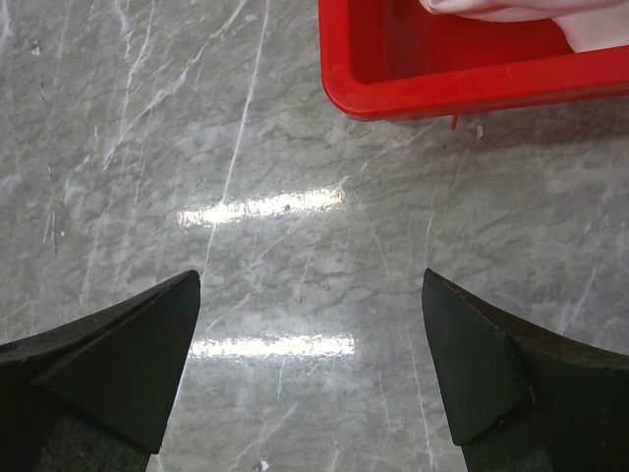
Operator: Quick one: point (97, 220) nearer the lens than point (315, 312)? Answer yes or no.
Robot: No
Operator: Now find how far point (315, 312) is from point (97, 220). A rough figure will do. Reply in plain English.
Robot: The straight-line distance between point (97, 220) and point (315, 312) is 19 cm.
Operator: Find which of point (308, 25) and point (502, 17) lies farther from the camera. Reply in plain English.
Robot: Between point (308, 25) and point (502, 17), the greater distance from the camera belongs to point (308, 25).
Operator: Say how far point (52, 372) is from point (298, 38). A rough figure will do. Reply in plain English.
Robot: A string stretched from point (52, 372) to point (298, 38) would measure 25 cm.
